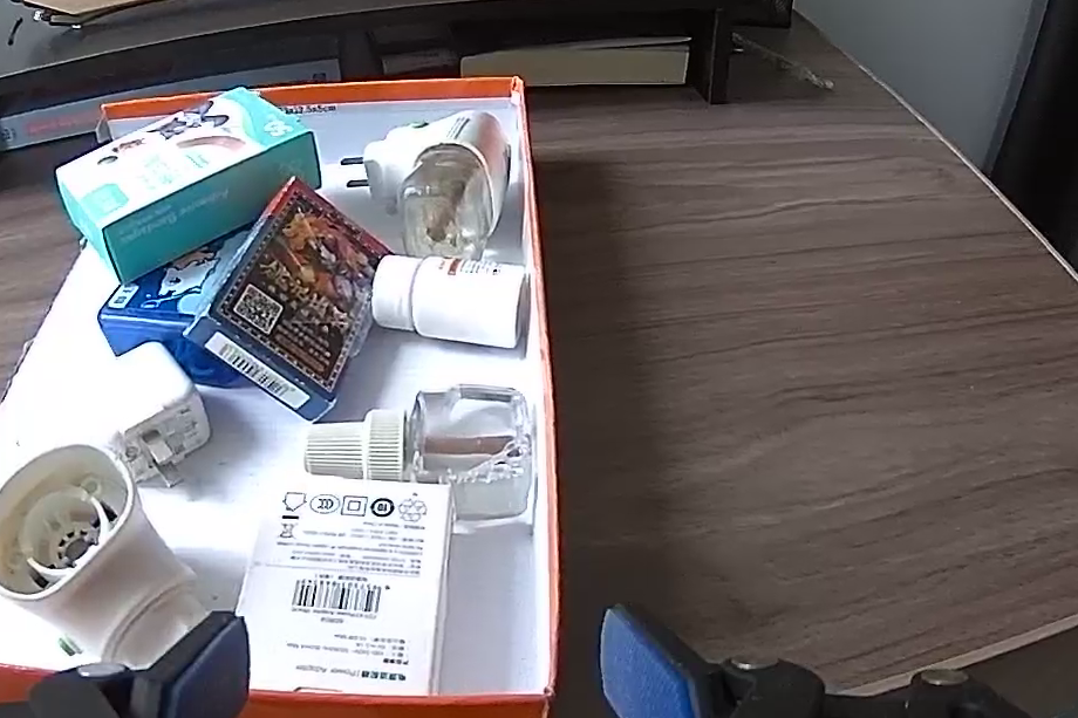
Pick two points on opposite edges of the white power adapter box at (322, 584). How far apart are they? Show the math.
True size: about 5.9 cm
Edges: (244, 580), (443, 592)
Size in the image = sqrt((443 - 244)^2 + (592 - 580)^2) = 199 px
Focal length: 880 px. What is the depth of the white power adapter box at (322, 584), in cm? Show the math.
Distance from the camera = focal length * true size / size in the image = 880 * 5.9 / 199 = 26.1 cm
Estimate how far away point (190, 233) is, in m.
0.351
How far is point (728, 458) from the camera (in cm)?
30.9
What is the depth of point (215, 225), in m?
0.356
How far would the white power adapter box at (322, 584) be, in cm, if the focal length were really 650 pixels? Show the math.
Distance from the camera = focal length * true size / size in the image = 650 * 5.9 / 199 = 19.3 cm
